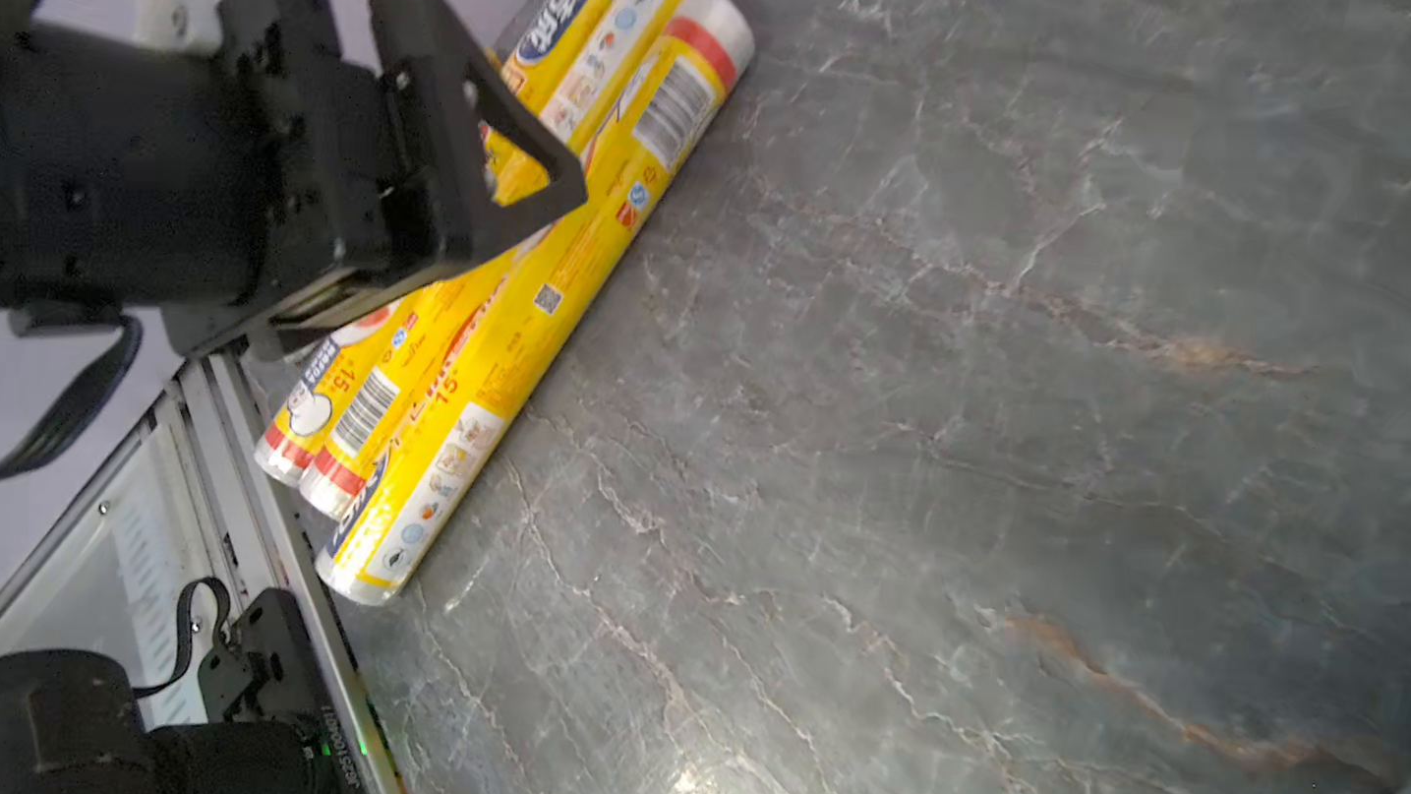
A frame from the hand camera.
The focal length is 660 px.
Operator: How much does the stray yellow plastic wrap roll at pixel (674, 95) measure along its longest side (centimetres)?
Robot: I make the stray yellow plastic wrap roll at pixel (674, 95) about 30.5 cm.
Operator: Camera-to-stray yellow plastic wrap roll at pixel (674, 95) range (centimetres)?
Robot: 29.9 cm.
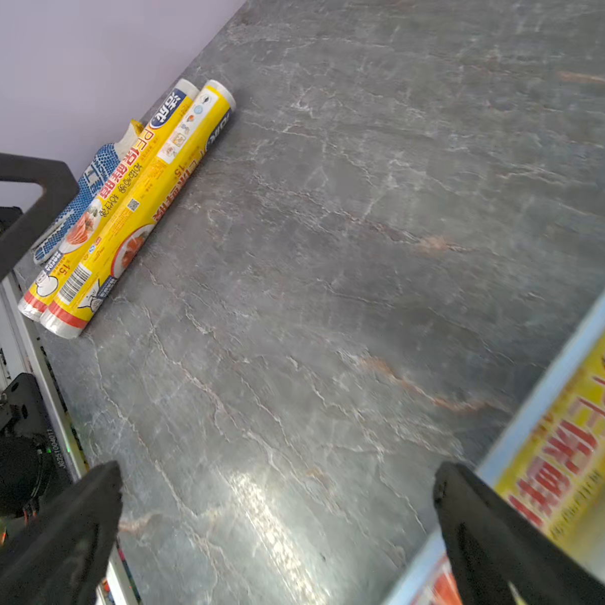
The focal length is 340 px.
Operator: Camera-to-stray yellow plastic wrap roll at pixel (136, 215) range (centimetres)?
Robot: 35.0 cm.
